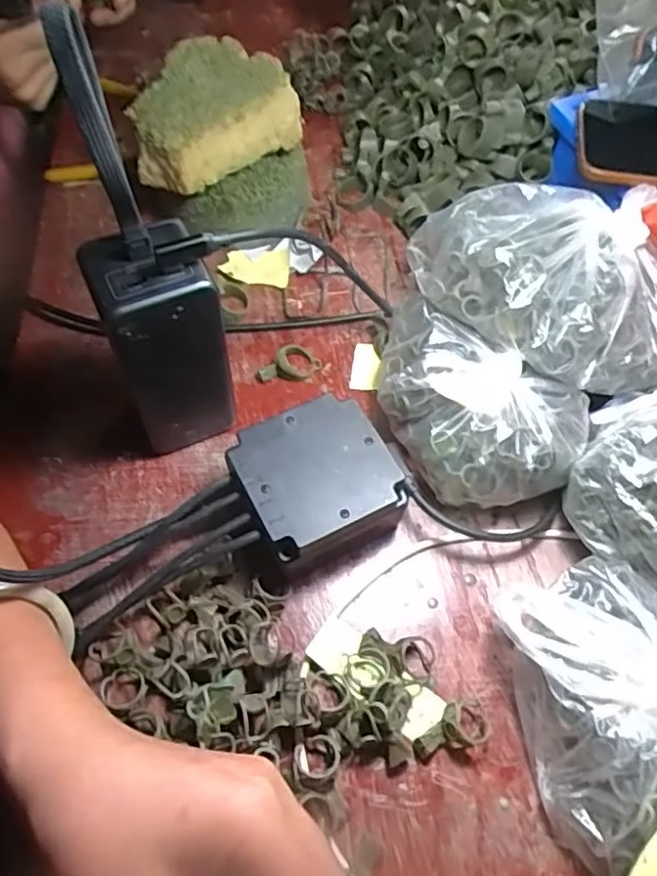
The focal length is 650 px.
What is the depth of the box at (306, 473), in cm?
36.1
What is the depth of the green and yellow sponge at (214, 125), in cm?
43.3
